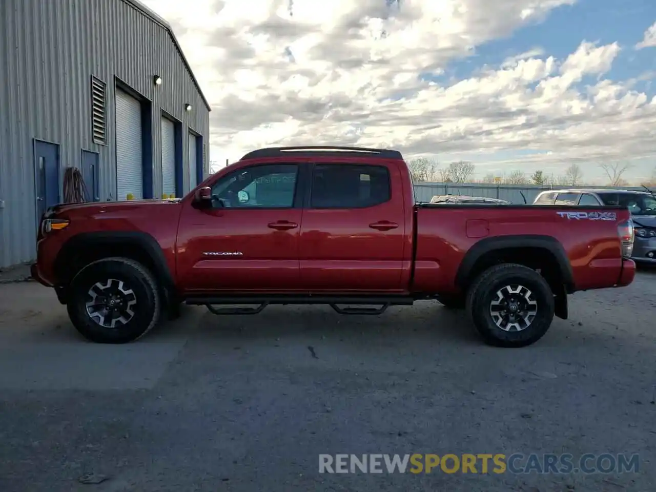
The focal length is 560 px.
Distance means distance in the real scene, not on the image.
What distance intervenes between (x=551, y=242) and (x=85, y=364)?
465 cm

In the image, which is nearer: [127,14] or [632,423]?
[632,423]

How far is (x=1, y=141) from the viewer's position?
9969 millimetres

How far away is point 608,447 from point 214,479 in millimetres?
2479

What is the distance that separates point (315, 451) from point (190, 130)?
1069 inches

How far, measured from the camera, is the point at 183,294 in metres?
5.86

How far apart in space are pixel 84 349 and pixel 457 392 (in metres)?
3.62

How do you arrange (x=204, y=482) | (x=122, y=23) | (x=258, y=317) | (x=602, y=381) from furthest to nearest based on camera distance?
(x=122, y=23), (x=258, y=317), (x=602, y=381), (x=204, y=482)

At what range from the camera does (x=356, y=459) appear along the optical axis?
341cm

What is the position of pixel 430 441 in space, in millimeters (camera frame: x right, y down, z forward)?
(667, 1275, 3660)

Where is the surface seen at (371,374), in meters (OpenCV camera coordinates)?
(0.38, 1.13, 4.94)

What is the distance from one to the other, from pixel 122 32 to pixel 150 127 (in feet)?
13.5

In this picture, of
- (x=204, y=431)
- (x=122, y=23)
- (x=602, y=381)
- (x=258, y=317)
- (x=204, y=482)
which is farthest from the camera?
(x=122, y=23)

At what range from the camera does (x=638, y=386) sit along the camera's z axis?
15.5 ft

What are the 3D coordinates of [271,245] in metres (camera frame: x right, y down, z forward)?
(-0.57, 0.00, 5.69)

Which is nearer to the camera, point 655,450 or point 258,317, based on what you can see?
point 655,450

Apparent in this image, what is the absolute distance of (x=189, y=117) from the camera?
90.9 ft

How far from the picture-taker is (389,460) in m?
3.41

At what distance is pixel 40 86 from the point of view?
37.4 ft

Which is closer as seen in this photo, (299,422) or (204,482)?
(204,482)

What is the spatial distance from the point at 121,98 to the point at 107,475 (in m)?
16.4

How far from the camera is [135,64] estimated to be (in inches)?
707

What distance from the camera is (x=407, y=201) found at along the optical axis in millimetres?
5793
